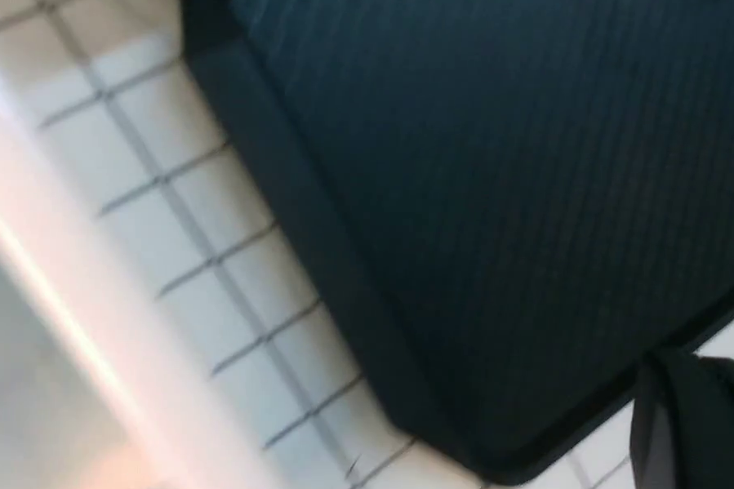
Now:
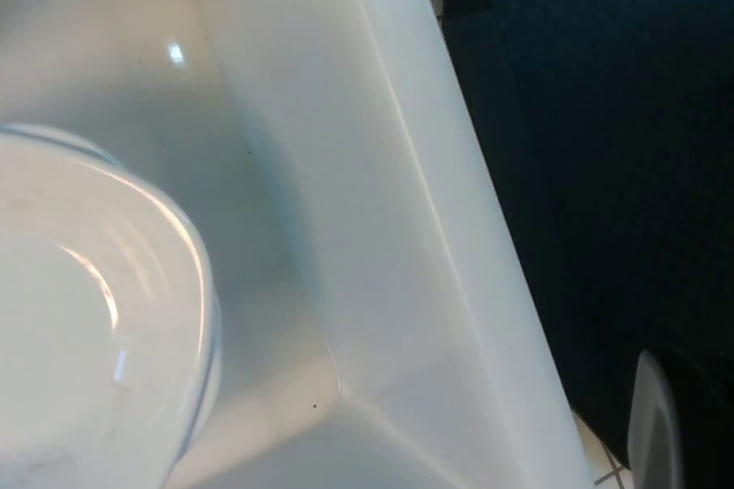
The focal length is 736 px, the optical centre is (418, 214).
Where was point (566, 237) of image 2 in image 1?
[385, 269]
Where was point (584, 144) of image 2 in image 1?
[390, 165]
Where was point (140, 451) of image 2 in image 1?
out of view
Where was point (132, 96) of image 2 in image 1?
out of view
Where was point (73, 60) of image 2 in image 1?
out of view
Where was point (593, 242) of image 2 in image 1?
[417, 268]
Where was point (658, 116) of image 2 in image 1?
[468, 121]
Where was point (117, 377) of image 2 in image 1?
out of view
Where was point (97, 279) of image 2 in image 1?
out of view
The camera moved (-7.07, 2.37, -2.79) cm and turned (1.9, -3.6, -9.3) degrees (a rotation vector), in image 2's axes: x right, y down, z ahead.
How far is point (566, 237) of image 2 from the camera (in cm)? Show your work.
In image 1: (385, 269)
Lens distortion: small
Corrected for the turn = (385, 269) rotated by (-1.9, 3.6, 9.3) degrees = (421, 291)
Shift in x = 421 − 566 = -145 px
Pixels from centre = 421 − 418 = 3 px
Depth = (focal length × move right − pixels from centre × move ahead) / shift = (736 × (-7.07) − 3 × (-2.79)) / (-145) = (-5203.52 − (-8.37)) / (-145) = -5195.15 / (-145) = 35.8 cm
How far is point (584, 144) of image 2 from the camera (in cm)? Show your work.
In image 1: (390, 165)
Lens distortion: small
Corrected for the turn = (390, 165) rotated by (-1.9, 3.6, 9.3) degrees = (442, 189)
Shift in x = 442 − 584 = -142 px
Pixels from centre = 442 − 418 = 24 px
Depth = (focal length × move right − pixels from centre × move ahead) / shift = (736 × (-7.07) − 24 × (-2.79)) / (-142) = (-5203.52 − (-66.96)) / (-142) = -5136.56 / (-142) = 36.2 cm
